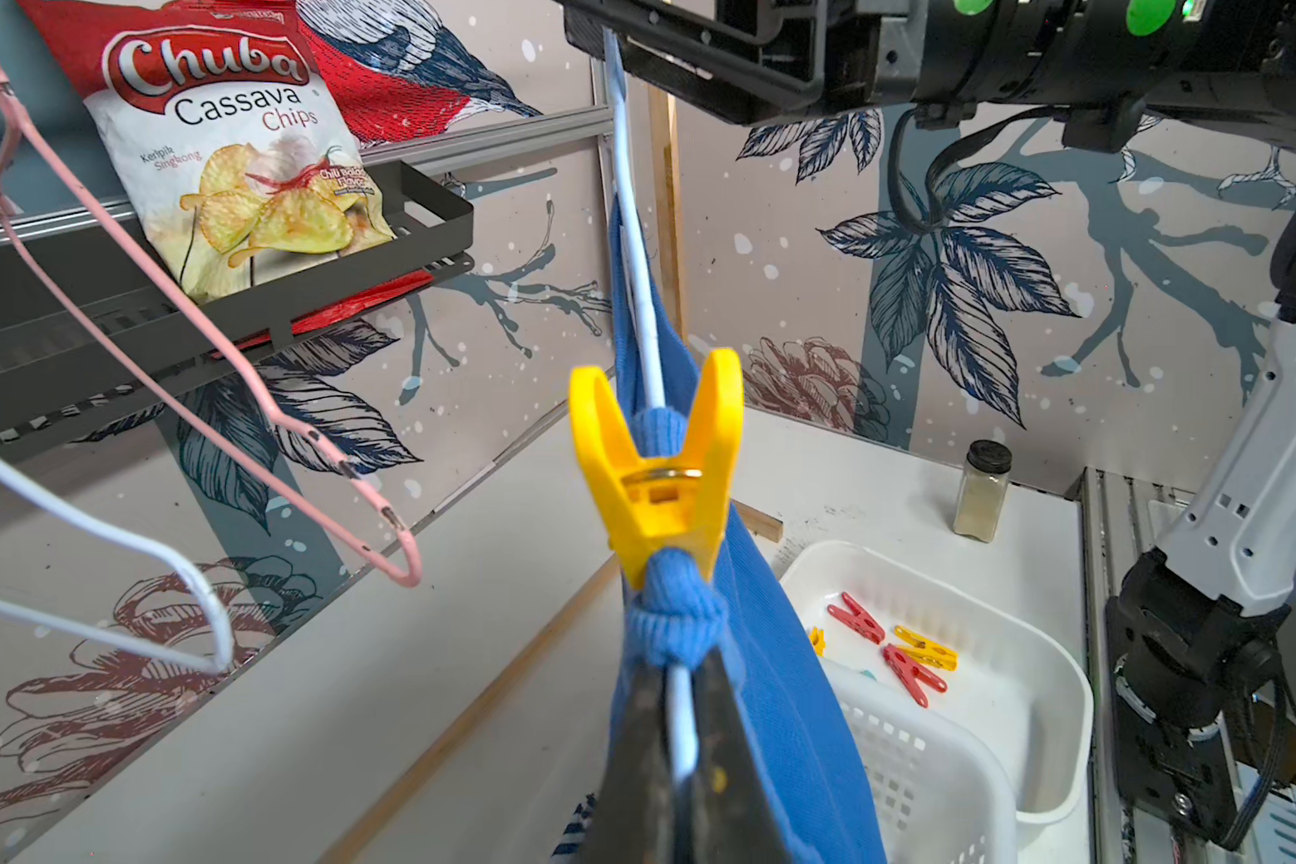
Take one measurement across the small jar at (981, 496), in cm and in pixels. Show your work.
Real size ≈ 11.0 cm
Edges: (973, 537), (993, 441)
Size in the image = sqrt((993 - 973)^2 + (537 - 441)^2) = 98 px
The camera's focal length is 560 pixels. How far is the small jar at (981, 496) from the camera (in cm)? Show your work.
Distance from the camera = focal length * real size / size in the image = 560 * 11.0 / 98 = 62.9 cm
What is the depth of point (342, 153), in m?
0.488
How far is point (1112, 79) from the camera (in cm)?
17.7
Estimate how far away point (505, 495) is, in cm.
76.3
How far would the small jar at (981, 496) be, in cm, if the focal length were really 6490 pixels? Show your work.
Distance from the camera = focal length * real size / size in the image = 6490 * 11.0 / 98 = 728.5 cm
